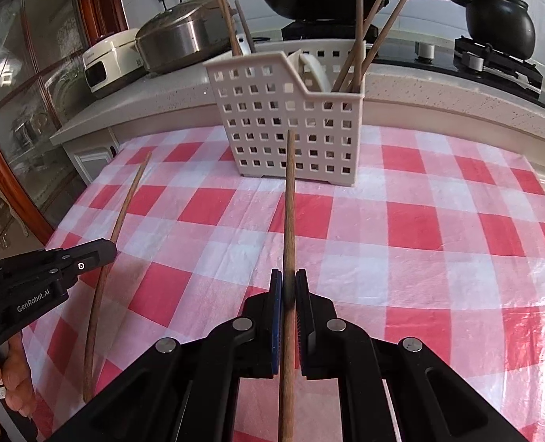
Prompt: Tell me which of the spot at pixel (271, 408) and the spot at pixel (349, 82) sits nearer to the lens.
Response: spot at pixel (271, 408)

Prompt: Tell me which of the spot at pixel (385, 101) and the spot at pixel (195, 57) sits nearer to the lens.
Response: spot at pixel (385, 101)

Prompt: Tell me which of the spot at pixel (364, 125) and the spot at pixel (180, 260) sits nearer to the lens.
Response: spot at pixel (180, 260)

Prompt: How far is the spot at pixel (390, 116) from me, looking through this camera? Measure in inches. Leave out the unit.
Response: 12.4

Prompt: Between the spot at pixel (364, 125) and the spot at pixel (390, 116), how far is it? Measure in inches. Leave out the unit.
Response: 1.8

